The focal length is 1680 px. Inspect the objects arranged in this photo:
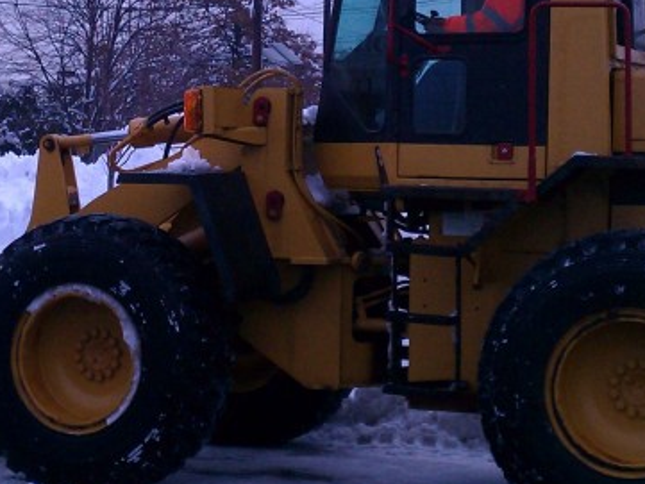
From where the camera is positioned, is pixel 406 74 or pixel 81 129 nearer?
pixel 406 74

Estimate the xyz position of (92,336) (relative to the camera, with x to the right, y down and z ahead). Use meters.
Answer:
(-1.16, 0.48, 8.43)

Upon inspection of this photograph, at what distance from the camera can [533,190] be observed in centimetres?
774

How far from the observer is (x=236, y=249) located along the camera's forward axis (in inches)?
326

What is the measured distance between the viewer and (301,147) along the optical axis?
27.7ft

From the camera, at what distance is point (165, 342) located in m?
7.99

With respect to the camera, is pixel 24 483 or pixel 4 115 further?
pixel 4 115

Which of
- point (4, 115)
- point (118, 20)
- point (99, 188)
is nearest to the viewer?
point (99, 188)

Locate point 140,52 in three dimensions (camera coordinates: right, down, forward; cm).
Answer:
(-370, -385, 3391)

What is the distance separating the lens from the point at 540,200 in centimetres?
799

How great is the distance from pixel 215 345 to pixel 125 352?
504 millimetres

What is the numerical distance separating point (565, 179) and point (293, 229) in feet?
4.53

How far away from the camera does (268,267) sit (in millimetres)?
8280

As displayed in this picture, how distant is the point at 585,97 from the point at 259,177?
1663 mm

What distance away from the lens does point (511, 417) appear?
7.36 meters

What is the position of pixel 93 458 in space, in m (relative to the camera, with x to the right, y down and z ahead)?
(-1.10, 1.04, 8.08)

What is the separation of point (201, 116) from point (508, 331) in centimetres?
198

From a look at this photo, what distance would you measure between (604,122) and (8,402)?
3188 mm

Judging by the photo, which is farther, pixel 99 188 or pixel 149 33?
pixel 149 33

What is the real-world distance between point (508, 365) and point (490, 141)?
113 cm

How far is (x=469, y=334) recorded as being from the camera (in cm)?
807

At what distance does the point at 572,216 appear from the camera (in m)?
8.05

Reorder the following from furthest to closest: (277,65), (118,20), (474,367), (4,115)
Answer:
(118,20) → (4,115) → (277,65) → (474,367)
